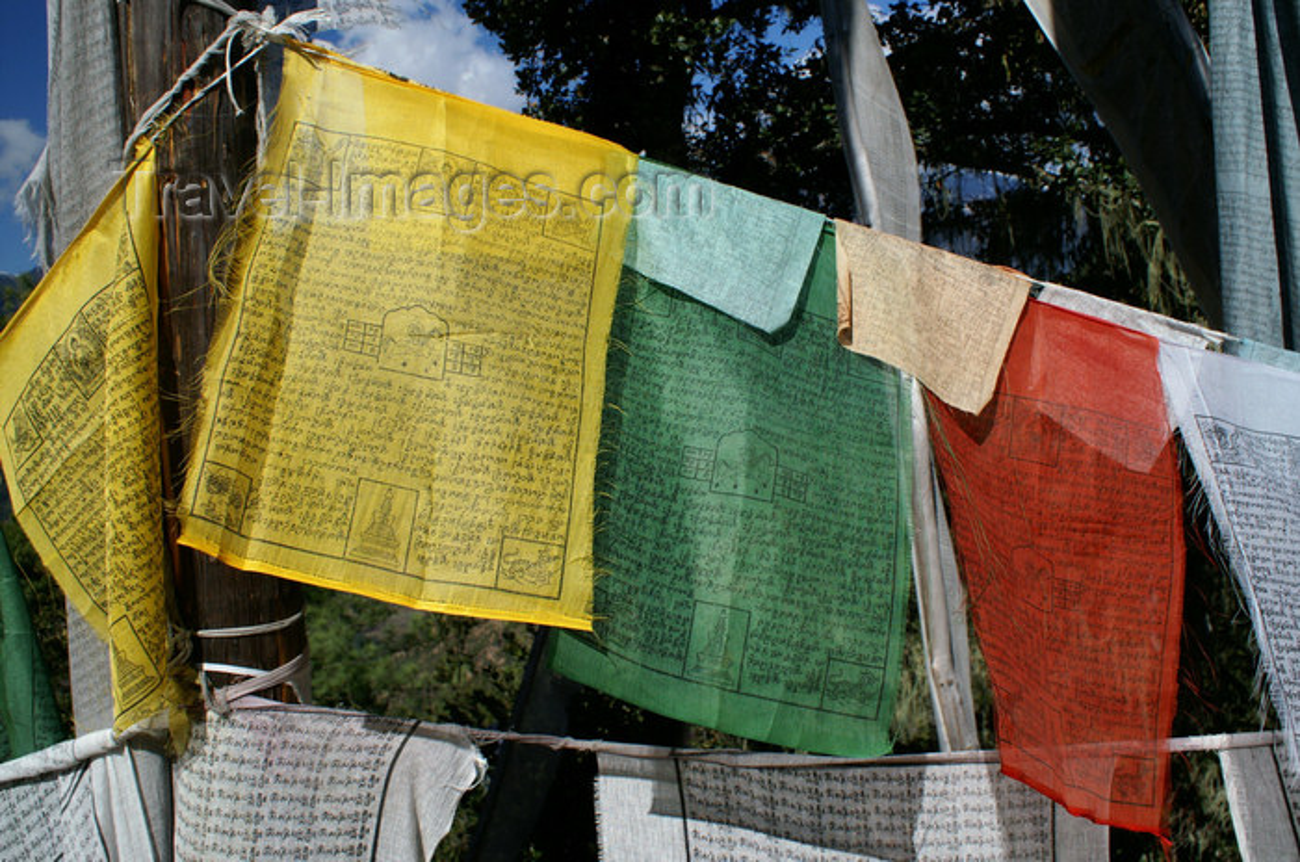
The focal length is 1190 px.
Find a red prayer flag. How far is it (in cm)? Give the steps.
Pixel: (1074, 561)
Edges: (1048, 305), (1100, 822)
Apparent size = √((1100 - 1048)² + (822 - 305)²) = 520 px
Physical size ≈ 34.8 cm
Distance = focal length · physical size / apparent size = 1190 · 34.8 / 520 = 79.6 cm
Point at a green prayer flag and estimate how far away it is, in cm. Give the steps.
Pixel: (749, 522)
Edges: (723, 314), (771, 742)
Apparent size = √((771 - 723)² + (742 - 314)²) = 431 px
Physical size ≈ 26.8 cm
Distance = focal length · physical size / apparent size = 1190 · 26.8 / 431 = 74.0 cm
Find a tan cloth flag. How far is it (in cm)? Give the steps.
Pixel: (927, 313)
Edges: (836, 246), (1001, 361)
Apparent size = √((1001 - 836)² + (361 - 246)²) = 201 px
Physical size ≈ 13.5 cm
Distance = focal length · physical size / apparent size = 1190 · 13.5 / 201 = 79.9 cm
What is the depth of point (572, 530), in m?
0.704
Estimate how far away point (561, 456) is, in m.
0.709
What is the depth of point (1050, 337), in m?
0.832
